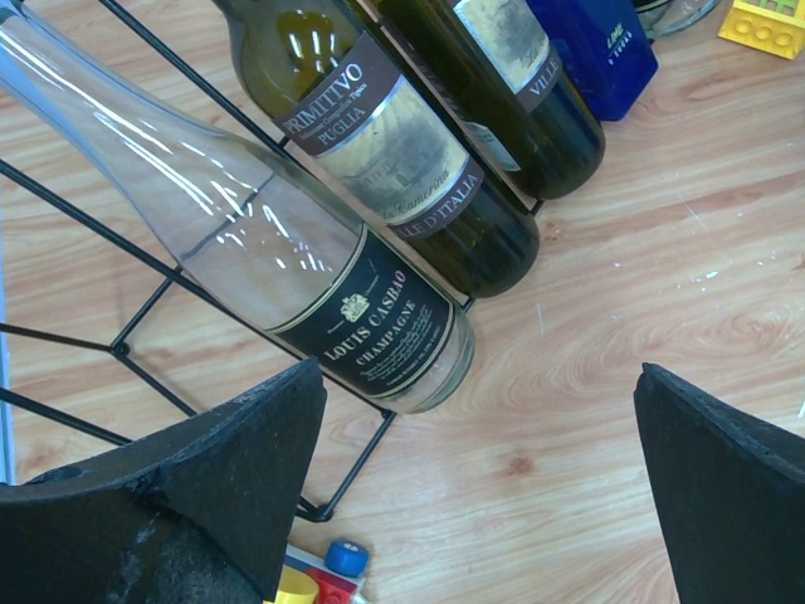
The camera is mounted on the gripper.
Input: How far does the TCP still need to travel forward to reach the level of the wine rack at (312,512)? Tell me briefly.
Output: 0.039 m from the fingertips.
Input: How far does the hand have to reach forward to get level with the yellow toy brick? Tell me briefly.
Output: 0.354 m forward.
Input: How far in the gripper's pointing direction does the black label at (372,327) lie beyond the fingertips? Tell me briefly.
Output: About 0.091 m along the axis.
